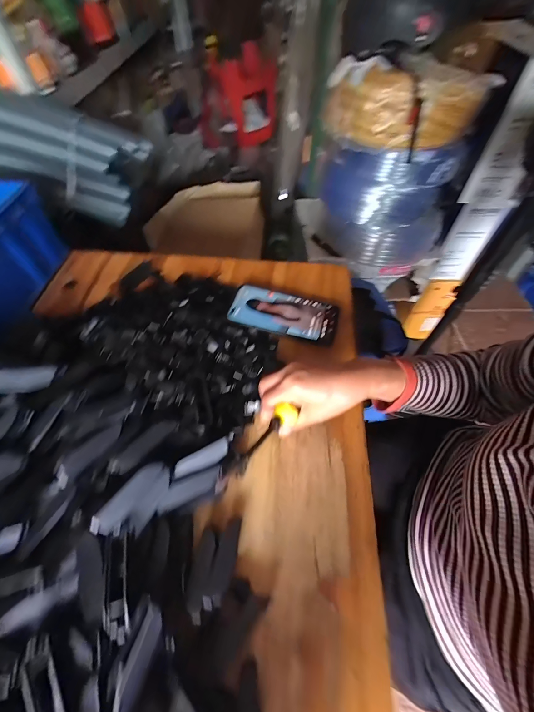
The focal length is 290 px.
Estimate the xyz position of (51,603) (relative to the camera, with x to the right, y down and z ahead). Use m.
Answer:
(-0.167, 0.192, 0.226)

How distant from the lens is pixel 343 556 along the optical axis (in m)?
0.28

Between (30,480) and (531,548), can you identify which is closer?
(531,548)

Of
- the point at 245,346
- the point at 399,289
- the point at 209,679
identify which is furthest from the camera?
the point at 399,289

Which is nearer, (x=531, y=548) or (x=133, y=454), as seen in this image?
(x=531, y=548)

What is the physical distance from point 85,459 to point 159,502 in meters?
0.08

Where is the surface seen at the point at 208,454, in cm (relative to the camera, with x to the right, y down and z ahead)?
(-6.2, 10.3, 30.6)

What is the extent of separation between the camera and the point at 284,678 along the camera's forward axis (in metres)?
0.24

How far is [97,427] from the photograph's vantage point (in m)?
0.30

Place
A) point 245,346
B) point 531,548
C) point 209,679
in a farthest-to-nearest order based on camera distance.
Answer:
point 245,346 → point 209,679 → point 531,548

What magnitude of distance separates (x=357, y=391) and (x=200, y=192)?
104.3 centimetres

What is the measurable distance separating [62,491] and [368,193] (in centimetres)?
87.6

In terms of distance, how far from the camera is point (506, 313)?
1407mm

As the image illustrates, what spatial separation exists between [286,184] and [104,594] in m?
1.49

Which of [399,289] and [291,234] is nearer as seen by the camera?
[399,289]

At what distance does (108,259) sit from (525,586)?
0.67 m

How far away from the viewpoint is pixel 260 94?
222.1 centimetres

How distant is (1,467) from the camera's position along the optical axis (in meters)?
0.26

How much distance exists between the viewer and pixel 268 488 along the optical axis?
1.041 feet

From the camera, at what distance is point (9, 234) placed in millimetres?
434

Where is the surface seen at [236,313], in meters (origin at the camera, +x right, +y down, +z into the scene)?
(-0.046, -0.064, 0.441)

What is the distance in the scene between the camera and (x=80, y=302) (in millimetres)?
489

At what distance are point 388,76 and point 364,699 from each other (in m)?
0.95
